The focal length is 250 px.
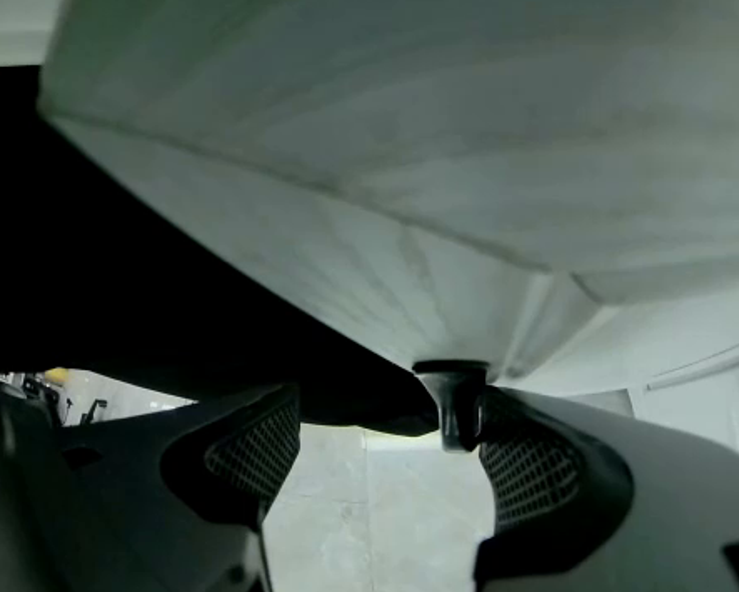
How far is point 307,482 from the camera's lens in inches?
24.78

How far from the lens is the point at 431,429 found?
518mm

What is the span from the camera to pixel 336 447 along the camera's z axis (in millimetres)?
645

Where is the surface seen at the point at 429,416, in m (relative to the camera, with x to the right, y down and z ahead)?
(0.122, 0.253, 0.500)

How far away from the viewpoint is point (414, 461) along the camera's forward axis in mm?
551

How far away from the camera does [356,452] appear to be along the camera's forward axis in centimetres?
61.7

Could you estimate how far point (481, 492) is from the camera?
45.8 centimetres

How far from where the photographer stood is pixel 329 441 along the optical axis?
0.661 metres

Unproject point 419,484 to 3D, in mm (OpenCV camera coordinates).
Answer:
(109, 443, 520)

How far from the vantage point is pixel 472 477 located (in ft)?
1.572

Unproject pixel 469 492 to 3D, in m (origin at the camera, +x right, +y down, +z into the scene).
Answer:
(0.211, 0.443, 0.468)

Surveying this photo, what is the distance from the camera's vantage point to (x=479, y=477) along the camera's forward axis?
1.554 feet
